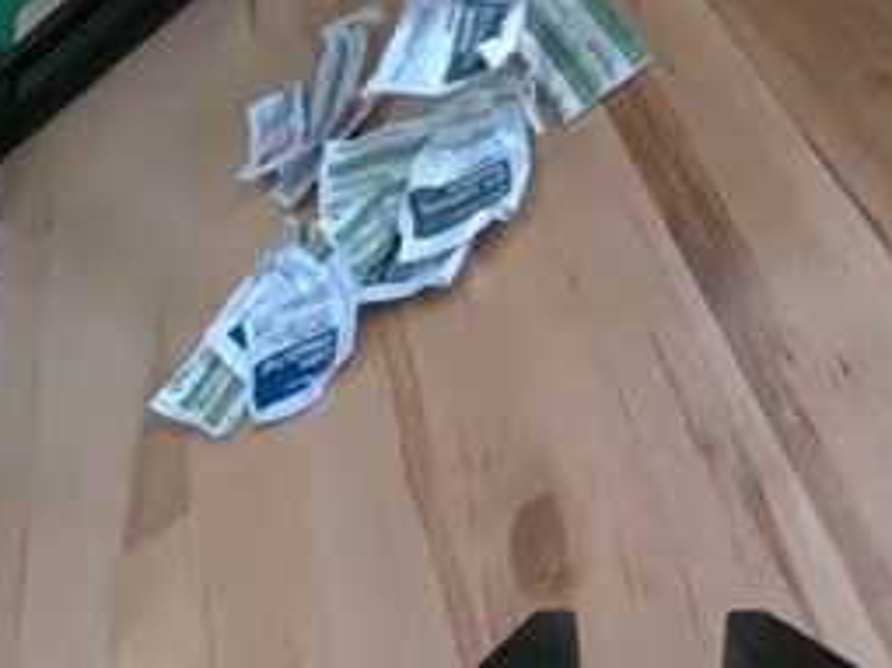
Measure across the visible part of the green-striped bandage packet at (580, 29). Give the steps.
Physical span ≈ 3.5 cm
Edges: (532, 65), (614, 5)
Span in pixels = sqrt((614 - 532)^2 + (65 - 5)^2) = 102 px
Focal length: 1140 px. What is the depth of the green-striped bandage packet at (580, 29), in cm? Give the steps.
Depth = focal length * physical span / span in pixels = 1140 * 3.5 / 102 = 39.1 cm
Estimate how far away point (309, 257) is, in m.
0.41
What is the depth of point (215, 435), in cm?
39.3
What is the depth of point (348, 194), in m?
0.41
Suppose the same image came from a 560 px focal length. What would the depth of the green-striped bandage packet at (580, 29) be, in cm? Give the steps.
Depth = focal length * physical span / span in pixels = 560 * 3.5 / 102 = 19.2 cm
